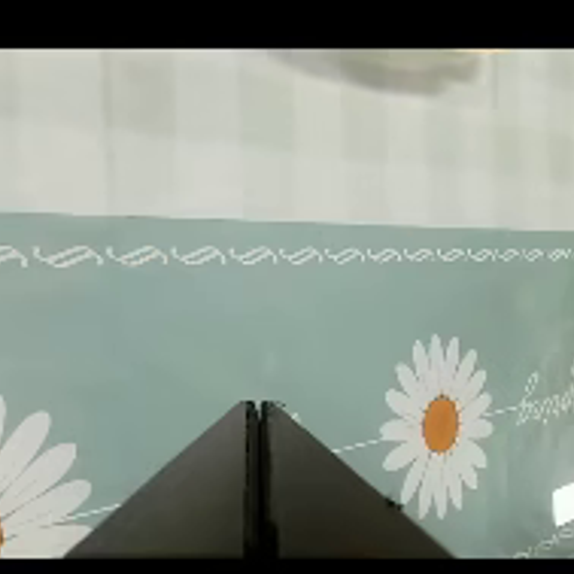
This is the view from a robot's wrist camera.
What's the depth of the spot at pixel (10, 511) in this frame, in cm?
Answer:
It's roughly 29.5 cm from the lens.
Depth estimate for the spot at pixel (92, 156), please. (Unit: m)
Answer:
I'd say 0.327 m.
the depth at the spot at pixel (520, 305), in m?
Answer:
0.554 m or so.
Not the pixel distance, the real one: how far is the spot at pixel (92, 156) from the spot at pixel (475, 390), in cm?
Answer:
They're about 31.6 cm apart.
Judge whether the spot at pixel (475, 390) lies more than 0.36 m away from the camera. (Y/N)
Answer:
Y
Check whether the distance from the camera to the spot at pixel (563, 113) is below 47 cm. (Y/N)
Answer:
N
